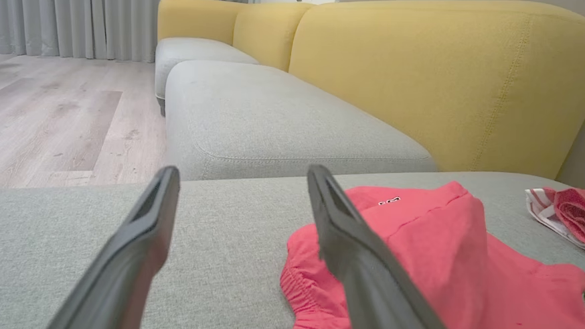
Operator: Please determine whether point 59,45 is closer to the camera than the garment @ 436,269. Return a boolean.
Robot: false
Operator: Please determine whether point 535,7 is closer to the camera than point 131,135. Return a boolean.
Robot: true
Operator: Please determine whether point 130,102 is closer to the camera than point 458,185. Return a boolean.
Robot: false
